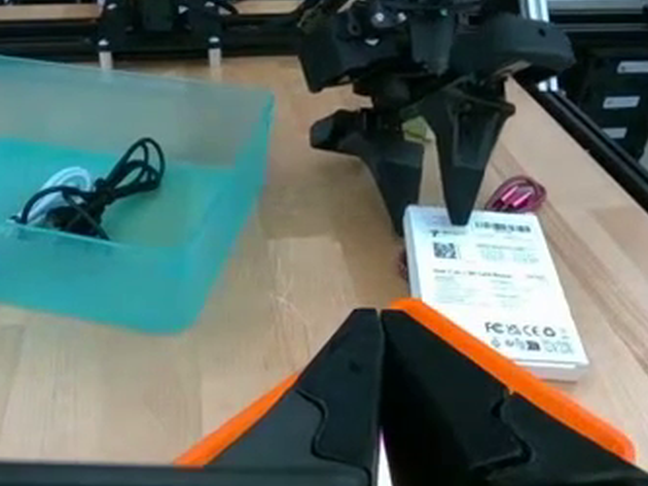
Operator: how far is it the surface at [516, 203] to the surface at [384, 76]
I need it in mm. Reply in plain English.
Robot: Just about 135 millimetres.
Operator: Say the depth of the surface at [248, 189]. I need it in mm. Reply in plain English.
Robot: That's 409 millimetres.
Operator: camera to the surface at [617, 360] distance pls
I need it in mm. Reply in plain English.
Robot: Somewhere near 353 millimetres.
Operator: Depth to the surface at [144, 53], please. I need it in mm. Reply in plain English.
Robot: 625 millimetres.
